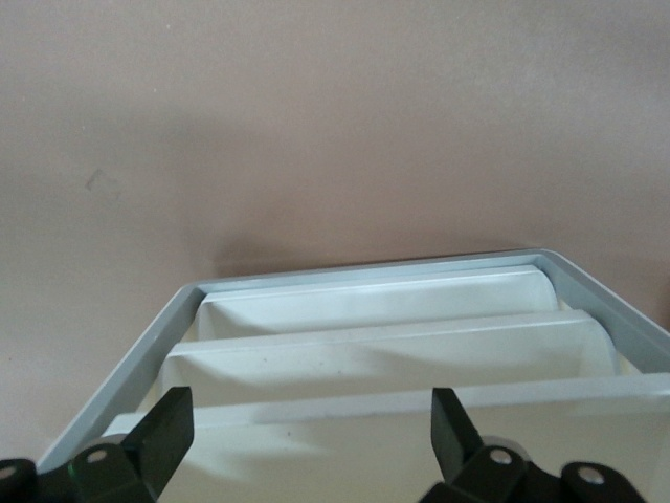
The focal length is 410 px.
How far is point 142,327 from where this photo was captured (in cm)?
35.0

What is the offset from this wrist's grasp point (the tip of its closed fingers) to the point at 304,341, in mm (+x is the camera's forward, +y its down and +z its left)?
(75, -12, 10)

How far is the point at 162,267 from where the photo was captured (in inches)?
12.87

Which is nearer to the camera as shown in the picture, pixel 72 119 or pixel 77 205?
pixel 72 119

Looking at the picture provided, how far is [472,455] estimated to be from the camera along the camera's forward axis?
111mm

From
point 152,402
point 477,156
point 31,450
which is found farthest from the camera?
point 31,450

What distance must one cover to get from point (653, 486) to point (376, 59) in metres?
0.270

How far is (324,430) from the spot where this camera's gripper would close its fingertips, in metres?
0.012

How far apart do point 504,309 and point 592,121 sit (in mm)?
141

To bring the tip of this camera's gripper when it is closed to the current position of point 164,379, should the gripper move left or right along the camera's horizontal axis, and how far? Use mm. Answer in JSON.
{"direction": "left", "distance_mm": 87}

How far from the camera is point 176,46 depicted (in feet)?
0.870

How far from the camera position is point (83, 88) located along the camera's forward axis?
0.278m

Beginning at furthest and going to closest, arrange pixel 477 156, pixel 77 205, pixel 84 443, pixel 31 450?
1. pixel 31 450
2. pixel 77 205
3. pixel 477 156
4. pixel 84 443

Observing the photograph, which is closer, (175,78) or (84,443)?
(84,443)

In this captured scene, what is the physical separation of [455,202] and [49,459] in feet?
0.886

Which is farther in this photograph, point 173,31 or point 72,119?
point 72,119

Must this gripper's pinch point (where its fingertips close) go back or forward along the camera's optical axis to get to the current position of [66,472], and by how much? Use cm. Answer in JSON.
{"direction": "back", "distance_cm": 6.2}

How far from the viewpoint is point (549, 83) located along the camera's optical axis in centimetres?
26.2

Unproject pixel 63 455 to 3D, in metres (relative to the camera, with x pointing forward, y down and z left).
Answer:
(0.164, 0.081, 0.112)

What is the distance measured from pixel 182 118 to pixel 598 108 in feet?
0.923

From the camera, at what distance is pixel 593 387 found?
0.165m

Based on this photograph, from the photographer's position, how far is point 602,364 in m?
0.214

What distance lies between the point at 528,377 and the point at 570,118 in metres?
0.172

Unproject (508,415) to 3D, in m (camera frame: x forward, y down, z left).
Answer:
(0.164, 0.065, -0.069)

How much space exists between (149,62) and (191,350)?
0.631 ft

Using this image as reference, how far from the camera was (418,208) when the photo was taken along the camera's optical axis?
29.8cm

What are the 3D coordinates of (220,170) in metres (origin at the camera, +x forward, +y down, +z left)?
(0.295, -0.062, 0.086)
